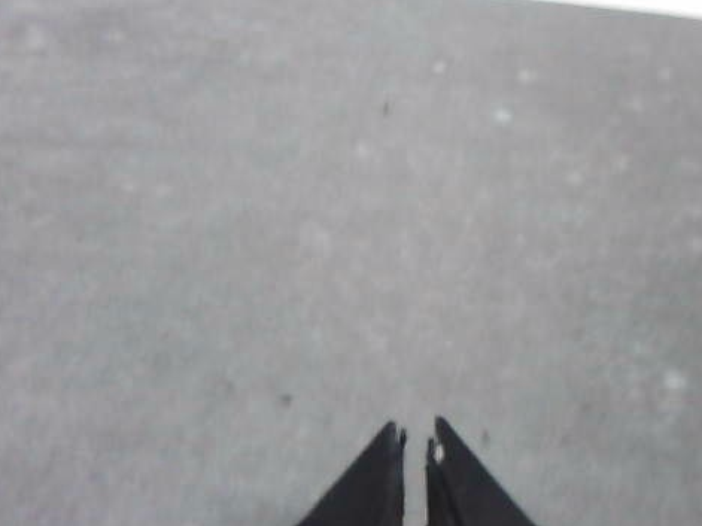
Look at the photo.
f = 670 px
The surface at 482,30 lies at a distance from the grey table located at 218,224 of about 13.9 inches.
The range from the camera to the surface at 593,412 is 9.8 inches.
Along the optical axis, the surface at 547,148 is offset behind the grey table located at 218,224 by 3.1 inches.
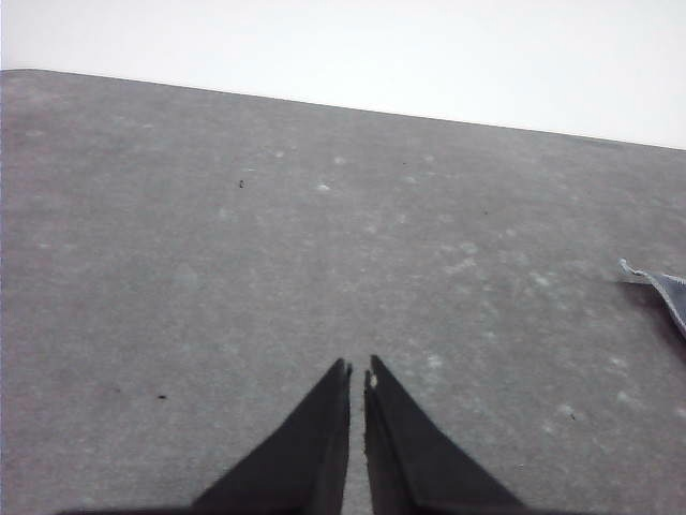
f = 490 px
The clothes located at 662,288 lies at a distance from the surface at 173,170 of about 17.0 inches.
The range from the camera to the surface at 80,81 is 25.1 inches.
Along the optical axis, the surface at 86,166 is offset behind the clothes located at 662,288 by 2.6 inches.
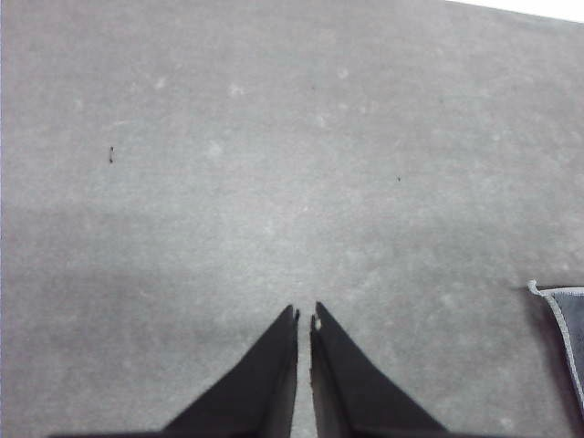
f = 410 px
The surface at 149,299 lies at a distance from the cloth located at 566,320 of about 12.3 inches.
The range from the camera to the cloth located at 566,320 is 12.8 inches.
